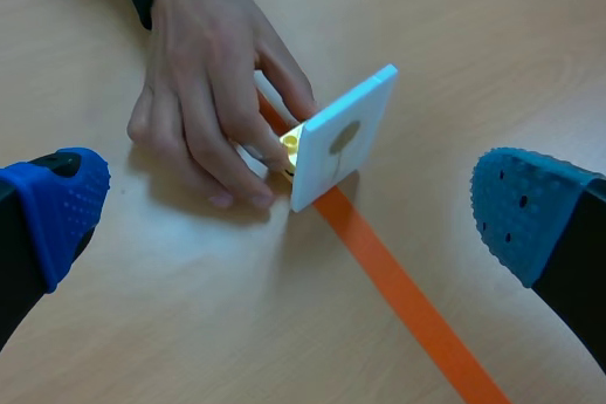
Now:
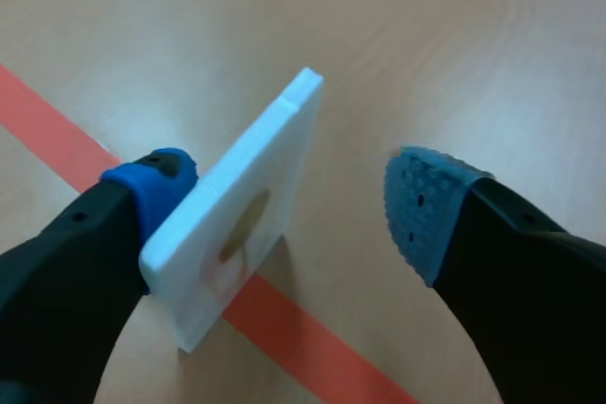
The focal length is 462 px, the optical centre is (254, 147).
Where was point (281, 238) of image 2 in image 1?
[355, 171]
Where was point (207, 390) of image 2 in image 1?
[297, 235]
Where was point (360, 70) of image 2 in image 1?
[434, 91]
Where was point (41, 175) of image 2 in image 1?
hidden
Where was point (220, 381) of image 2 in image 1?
[305, 233]
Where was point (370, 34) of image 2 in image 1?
[448, 69]
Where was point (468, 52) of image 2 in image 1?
[515, 98]
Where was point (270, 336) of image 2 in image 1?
[338, 221]
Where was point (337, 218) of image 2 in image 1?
[393, 173]
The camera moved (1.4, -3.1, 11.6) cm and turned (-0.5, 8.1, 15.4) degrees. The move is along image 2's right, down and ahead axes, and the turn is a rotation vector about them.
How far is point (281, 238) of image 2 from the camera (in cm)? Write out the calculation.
In image 1: (355, 171)
Lens distortion: small
Without the rotation = (355, 171) rotated by (0.5, -8.1, -15.4) degrees = (291, 148)
Disparity in y = 148 − 238 = -90 px
Pixels from centre = 148 − 147 = 1 px
Depth = (focal length × move down − pixels from centre × move ahead) / disparity = (462 × (-3.1) − 1 × 11.6) / (-90) = (-1432.2 − 11.6) / (-90) = -1443.8 / (-90) = 16.0 cm
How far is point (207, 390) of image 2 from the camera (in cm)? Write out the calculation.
In image 1: (297, 235)
Lens distortion: small
Without the rotation = (297, 235) rotated by (0.5, -8.1, -15.4) degrees = (253, 225)
Disparity in y = 225 − 390 = -165 px
Pixels from centre = 225 − 147 = 78 px
Depth = (focal length × move down − pixels from centre × move ahead) / disparity = (462 × (-3.1) − 78 × 11.6) / (-165) = (-1432.2 − 904.8) / (-165) = -2337 / (-165) = 14.2 cm
